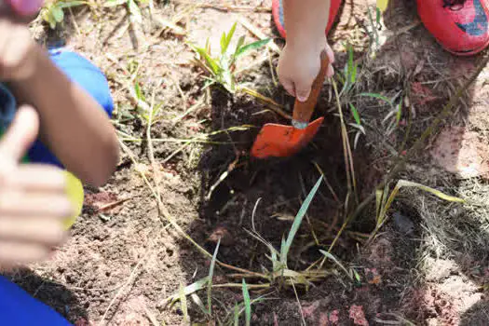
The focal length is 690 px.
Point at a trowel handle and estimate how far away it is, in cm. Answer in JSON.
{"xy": [312, 101], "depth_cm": 101.0}
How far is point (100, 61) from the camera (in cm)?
112.4
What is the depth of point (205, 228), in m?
1.075
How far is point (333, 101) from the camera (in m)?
1.098
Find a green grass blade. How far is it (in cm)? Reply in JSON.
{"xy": [299, 219], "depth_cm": 91.4}
